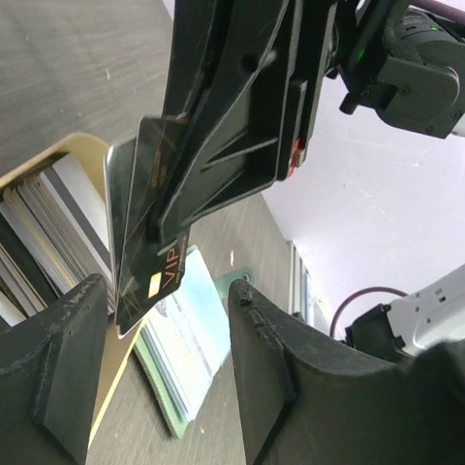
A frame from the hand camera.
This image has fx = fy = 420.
How far forward along the gripper's pointing direction does the black credit card at x=151, y=266 sit relative to the gripper's fingertips? In cm, please. -> 2
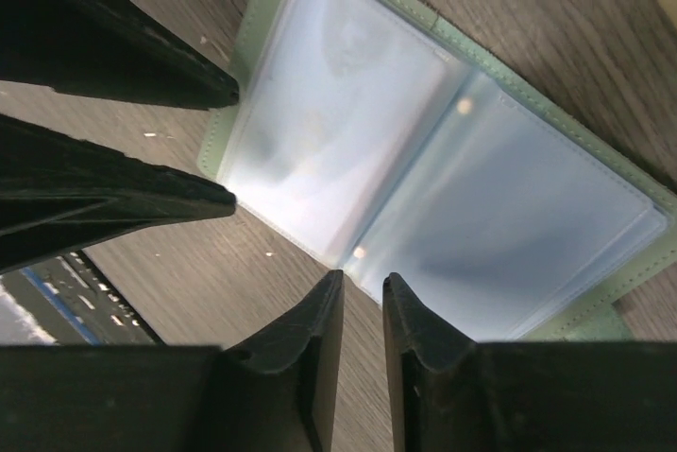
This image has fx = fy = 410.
How far forward along the gripper's pointing direction does the card holder at x=397, y=153 sit relative to the gripper's fingertips? In cm, please. -> 3
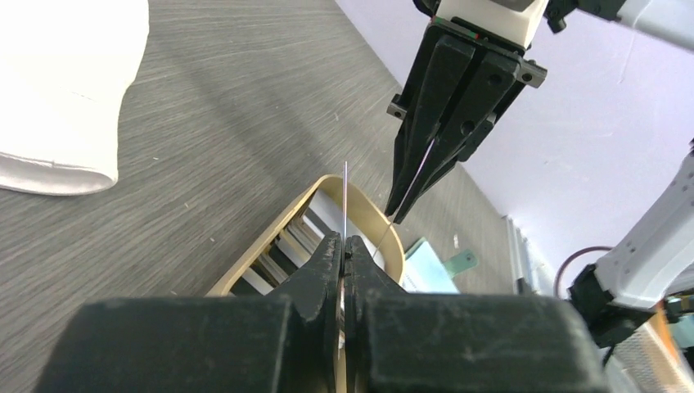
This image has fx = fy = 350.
How far forward along the gripper's pointing direction does the oval tan tray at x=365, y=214 sit relative to the gripper's fingertips? In cm, please. -> 10
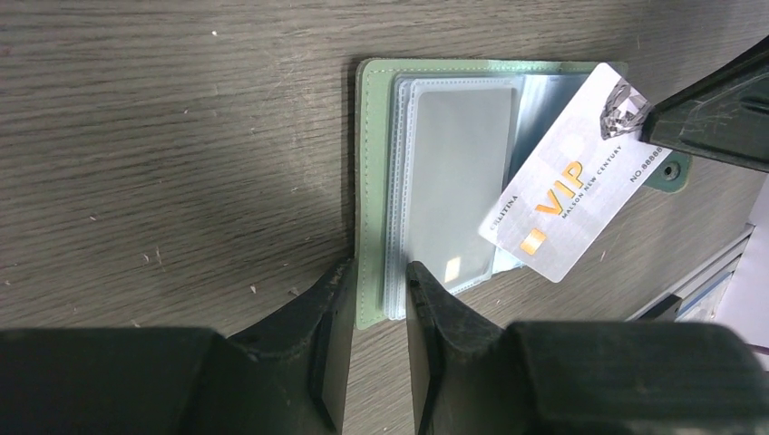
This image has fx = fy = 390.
How far forward along the gripper's pointing direction does the white credit card sit relative to the gripper's fingertips? In cm, please. -> 4
